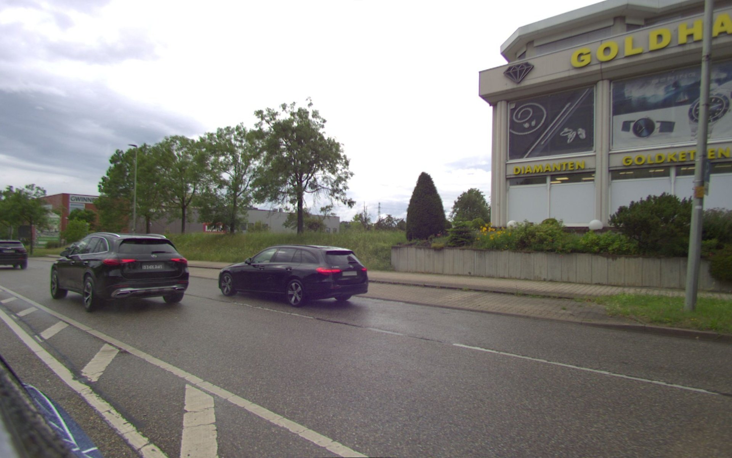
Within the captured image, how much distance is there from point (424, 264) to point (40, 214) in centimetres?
5460

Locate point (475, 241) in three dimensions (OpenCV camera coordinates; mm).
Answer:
(5391, 620, 17814)

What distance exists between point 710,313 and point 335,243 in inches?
756

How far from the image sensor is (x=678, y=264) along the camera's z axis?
40.3 ft

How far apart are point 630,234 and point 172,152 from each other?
43263 mm

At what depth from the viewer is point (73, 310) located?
841 cm

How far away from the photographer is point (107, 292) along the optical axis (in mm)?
7187

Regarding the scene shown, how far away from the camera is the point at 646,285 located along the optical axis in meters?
12.8

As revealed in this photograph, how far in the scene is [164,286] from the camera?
7096mm

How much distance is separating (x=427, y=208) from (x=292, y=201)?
11.8 meters

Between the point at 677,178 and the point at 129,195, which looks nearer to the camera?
the point at 677,178

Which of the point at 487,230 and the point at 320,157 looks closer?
the point at 487,230

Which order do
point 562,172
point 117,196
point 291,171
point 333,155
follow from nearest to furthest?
point 562,172 → point 291,171 → point 333,155 → point 117,196

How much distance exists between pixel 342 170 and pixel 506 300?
23022 mm

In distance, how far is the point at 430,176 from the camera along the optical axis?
20.9 meters

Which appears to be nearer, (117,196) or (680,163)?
(680,163)

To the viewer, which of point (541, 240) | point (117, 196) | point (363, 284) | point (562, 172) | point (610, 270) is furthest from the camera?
point (117, 196)

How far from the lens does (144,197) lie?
133 feet

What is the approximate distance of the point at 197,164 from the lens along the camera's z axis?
33345 mm

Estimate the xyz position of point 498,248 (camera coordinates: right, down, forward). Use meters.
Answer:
(5.94, 0.88, 16.30)

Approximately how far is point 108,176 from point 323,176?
34.9 m

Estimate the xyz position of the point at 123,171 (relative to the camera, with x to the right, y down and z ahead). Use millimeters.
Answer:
(-27698, -6368, 44437)

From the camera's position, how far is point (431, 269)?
18.0 m
